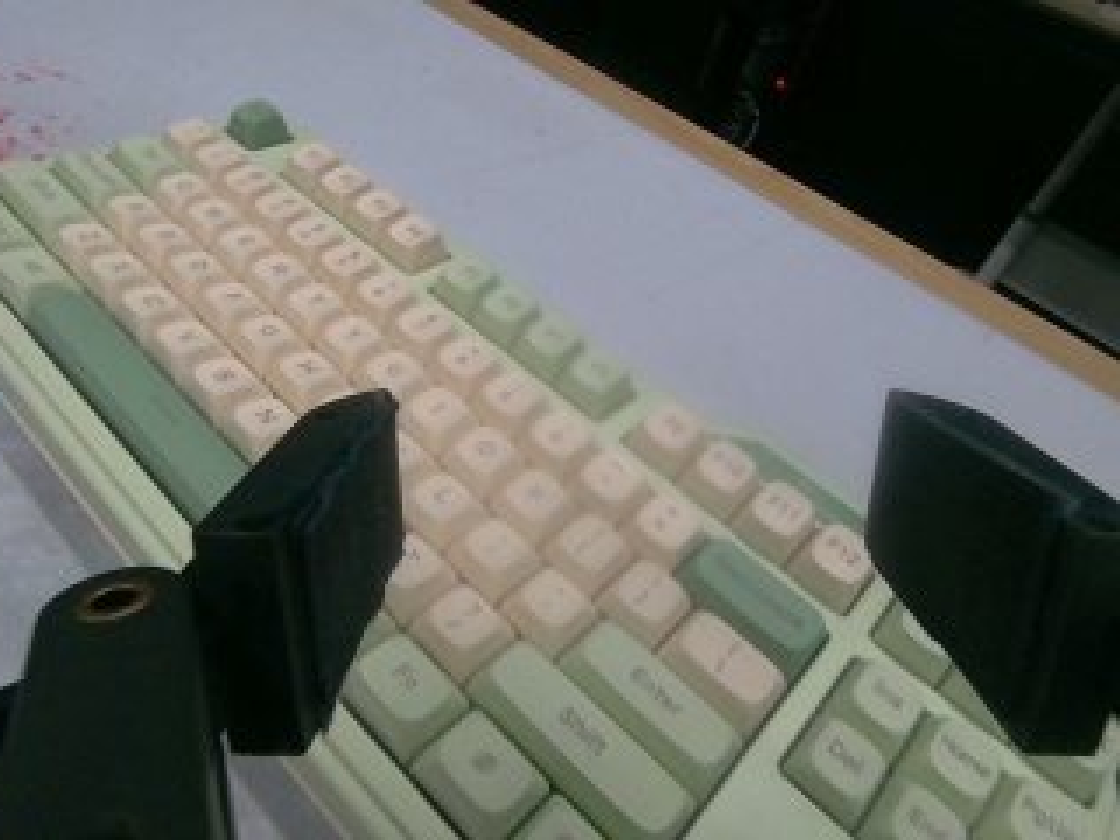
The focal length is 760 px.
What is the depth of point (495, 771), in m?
0.146
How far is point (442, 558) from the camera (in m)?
0.183
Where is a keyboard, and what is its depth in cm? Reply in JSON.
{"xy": [645, 670], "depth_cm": 16.7}
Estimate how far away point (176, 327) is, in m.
0.210
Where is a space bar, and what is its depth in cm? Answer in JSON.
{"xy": [183, 453], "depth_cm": 18.2}
